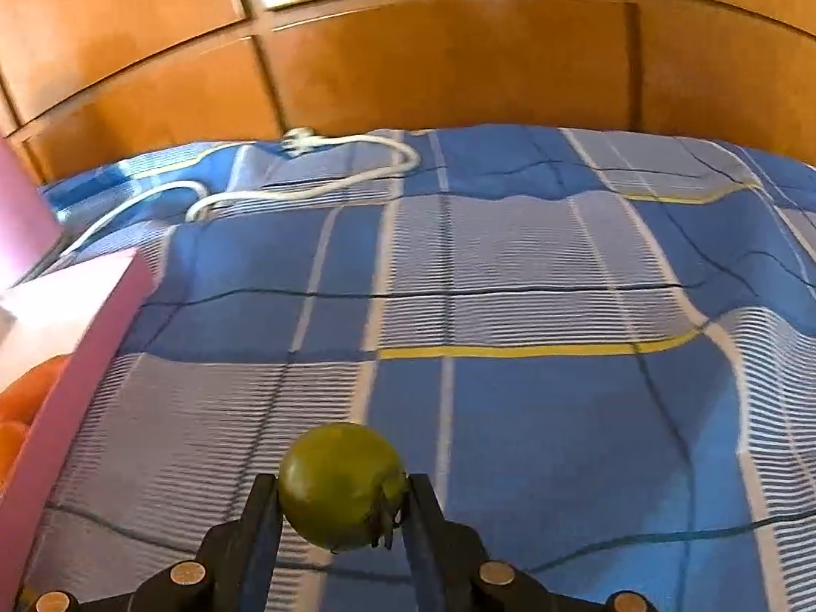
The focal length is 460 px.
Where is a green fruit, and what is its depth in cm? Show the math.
Pixel: (343, 481)
Opposite edges: (323, 547), (359, 425)
Size in pixels = sqrt((359 - 323)^2 + (547 - 425)^2) = 127 px
Physical size: about 3.2 cm
Depth = focal length * physical size / size in pixels = 460 * 3.2 / 127 = 11.6 cm
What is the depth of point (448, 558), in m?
0.083
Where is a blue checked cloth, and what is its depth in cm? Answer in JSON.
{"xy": [665, 363], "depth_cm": 17.2}
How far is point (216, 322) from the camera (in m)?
0.266
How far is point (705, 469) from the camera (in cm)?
12.1
